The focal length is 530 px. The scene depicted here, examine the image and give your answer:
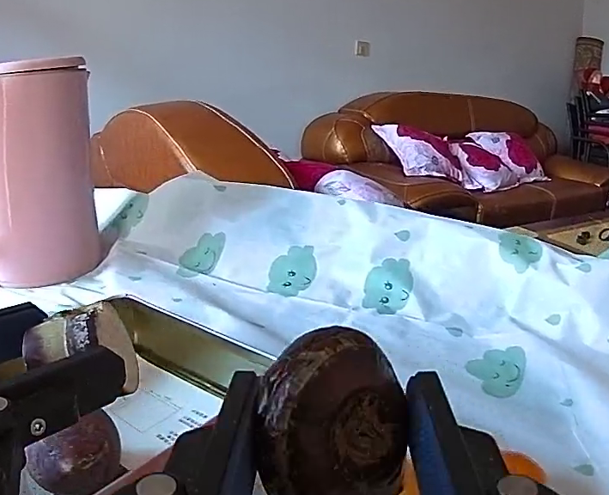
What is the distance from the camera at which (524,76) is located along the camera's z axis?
12.256ft

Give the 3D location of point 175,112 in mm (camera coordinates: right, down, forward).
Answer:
(-395, -411, 1541)

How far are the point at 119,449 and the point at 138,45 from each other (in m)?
2.436

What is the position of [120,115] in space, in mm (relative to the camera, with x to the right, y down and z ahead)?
(-628, -446, 1681)

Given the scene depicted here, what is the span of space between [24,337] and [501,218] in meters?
2.530

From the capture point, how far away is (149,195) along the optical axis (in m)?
0.573

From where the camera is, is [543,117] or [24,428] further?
[543,117]

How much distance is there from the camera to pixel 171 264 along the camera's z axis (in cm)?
51.2

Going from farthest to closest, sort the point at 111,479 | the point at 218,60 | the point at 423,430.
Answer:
the point at 218,60 → the point at 111,479 → the point at 423,430

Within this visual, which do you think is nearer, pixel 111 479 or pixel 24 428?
pixel 24 428

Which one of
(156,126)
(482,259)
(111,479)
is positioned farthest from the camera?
(156,126)

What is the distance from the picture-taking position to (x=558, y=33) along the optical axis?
3.857m

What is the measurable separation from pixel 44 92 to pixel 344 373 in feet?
1.434

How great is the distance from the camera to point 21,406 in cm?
11.7

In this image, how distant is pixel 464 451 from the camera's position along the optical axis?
0.083 meters

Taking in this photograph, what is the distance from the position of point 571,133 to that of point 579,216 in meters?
1.492

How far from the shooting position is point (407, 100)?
2991mm

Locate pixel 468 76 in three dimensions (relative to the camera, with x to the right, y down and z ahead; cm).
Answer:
(114.5, -121.1, 345.3)

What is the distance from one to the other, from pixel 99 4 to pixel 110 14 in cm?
7.4

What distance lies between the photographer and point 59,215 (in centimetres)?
46.8

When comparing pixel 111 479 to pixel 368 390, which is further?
pixel 111 479

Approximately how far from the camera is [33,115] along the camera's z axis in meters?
0.427

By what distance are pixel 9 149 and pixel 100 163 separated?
1.545m
